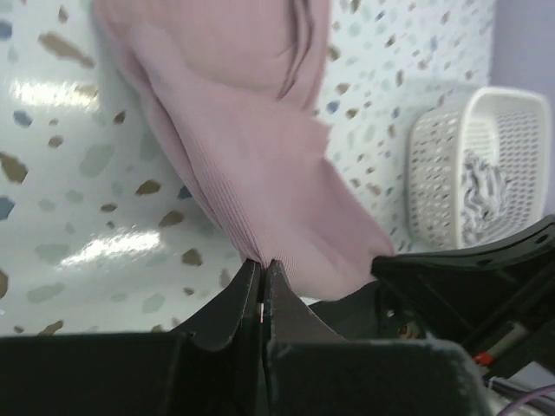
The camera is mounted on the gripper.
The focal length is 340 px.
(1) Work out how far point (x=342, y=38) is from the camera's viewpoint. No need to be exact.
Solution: About 15 inches.
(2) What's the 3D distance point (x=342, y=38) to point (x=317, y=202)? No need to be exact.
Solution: About 8 inches.
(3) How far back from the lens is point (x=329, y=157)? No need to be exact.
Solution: About 15 inches.
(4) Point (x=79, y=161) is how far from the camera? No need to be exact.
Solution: About 9 inches.
